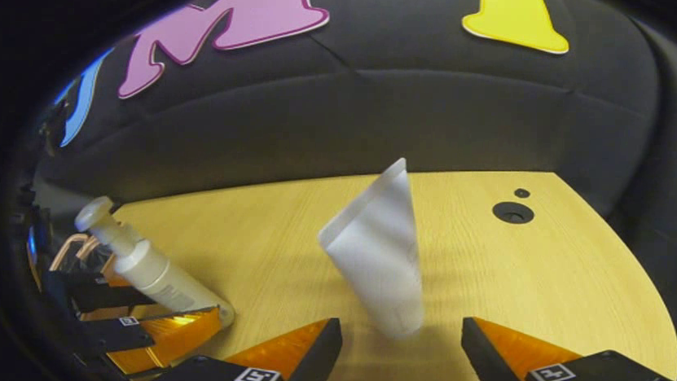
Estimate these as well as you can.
Measured from the camera, the spot at (x=579, y=338) is 8.5 cm away.
The distance from the camera to the spot at (x=307, y=336) comes out to 10.9 cm.
The spot at (x=391, y=111) and the spot at (x=481, y=172) sit about 19.3 cm from each other.
The direct distance between the spot at (x=569, y=133) and the spot at (x=564, y=188) works out to 12.1 cm.
The spot at (x=273, y=173) and the spot at (x=307, y=336) are 36.9 cm apart.
Seen from the camera, the spot at (x=273, y=173) lies at a depth of 44.2 cm.
